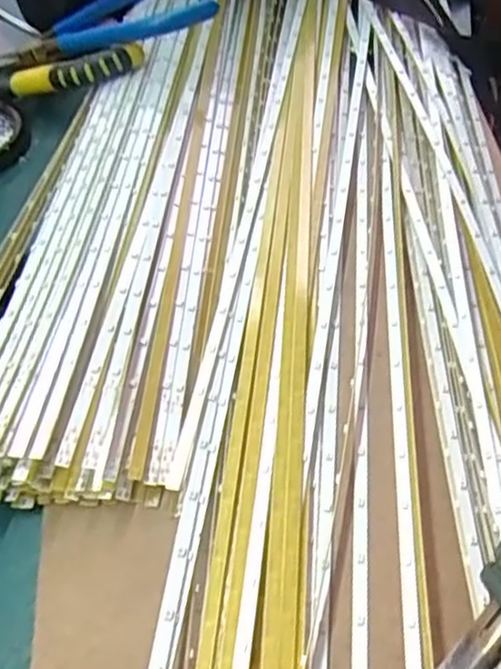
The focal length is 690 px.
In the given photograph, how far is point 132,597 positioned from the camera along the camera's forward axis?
278 millimetres

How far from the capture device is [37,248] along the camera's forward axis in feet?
1.247

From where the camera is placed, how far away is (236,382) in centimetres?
33.2

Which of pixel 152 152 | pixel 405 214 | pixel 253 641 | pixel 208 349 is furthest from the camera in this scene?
pixel 152 152

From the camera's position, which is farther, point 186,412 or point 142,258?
point 142,258

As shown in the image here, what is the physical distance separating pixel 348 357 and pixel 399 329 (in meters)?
0.031

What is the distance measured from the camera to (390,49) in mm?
462

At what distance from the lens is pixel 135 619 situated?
0.273m

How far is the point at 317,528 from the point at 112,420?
0.101 metres

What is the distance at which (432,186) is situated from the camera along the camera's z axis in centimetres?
39.1

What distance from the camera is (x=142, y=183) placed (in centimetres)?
41.0

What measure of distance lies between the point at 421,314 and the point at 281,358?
0.076 m

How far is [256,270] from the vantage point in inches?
14.56

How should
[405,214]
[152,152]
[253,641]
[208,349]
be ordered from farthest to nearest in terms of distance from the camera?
[152,152] → [405,214] → [208,349] → [253,641]

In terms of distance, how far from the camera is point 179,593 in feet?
0.875

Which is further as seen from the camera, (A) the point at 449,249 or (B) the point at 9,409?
(A) the point at 449,249

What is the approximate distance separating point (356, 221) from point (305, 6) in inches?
7.84

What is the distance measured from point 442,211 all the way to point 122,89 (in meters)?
0.218

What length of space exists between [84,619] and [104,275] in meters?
0.169

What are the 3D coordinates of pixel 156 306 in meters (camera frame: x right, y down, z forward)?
(-0.046, -0.013, 0.358)

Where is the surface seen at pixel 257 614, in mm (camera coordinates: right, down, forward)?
(3, 108, 259)

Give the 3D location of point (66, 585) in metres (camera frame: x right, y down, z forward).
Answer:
(-0.075, 0.104, 0.286)

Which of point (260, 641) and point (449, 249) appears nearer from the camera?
point (260, 641)
